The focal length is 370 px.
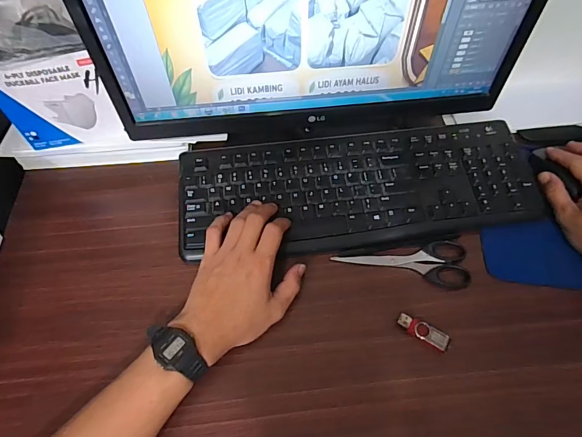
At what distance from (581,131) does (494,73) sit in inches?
9.00

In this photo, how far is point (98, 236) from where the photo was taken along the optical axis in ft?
1.556

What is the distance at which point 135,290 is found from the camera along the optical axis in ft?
1.407

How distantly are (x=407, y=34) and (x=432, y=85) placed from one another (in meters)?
0.076

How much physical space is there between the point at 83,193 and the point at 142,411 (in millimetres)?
322

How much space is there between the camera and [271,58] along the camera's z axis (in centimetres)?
37.4

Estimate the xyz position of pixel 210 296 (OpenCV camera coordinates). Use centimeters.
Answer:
(-7.8, 7.6, 36.3)

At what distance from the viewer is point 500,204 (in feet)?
1.484

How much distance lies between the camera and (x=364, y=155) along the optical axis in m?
0.480

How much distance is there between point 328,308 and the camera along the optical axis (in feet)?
1.325

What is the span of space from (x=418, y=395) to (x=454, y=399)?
0.035m

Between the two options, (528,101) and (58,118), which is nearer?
(58,118)

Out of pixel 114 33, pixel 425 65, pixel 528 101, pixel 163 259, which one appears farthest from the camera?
pixel 528 101

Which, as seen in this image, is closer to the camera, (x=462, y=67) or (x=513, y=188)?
(x=462, y=67)

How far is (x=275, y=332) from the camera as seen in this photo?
393 millimetres

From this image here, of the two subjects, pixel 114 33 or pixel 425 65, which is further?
pixel 425 65

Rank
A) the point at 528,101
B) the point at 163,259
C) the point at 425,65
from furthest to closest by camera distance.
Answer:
1. the point at 528,101
2. the point at 163,259
3. the point at 425,65

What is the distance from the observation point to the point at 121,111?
405 millimetres

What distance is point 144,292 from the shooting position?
1.400 feet

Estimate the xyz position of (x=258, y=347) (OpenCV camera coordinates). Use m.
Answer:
(-0.034, 0.133, 0.383)

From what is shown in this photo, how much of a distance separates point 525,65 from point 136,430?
0.805 metres

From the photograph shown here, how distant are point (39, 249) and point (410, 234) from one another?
44.1 centimetres

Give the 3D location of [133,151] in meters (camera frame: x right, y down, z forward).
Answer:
(-0.214, -0.090, 0.505)
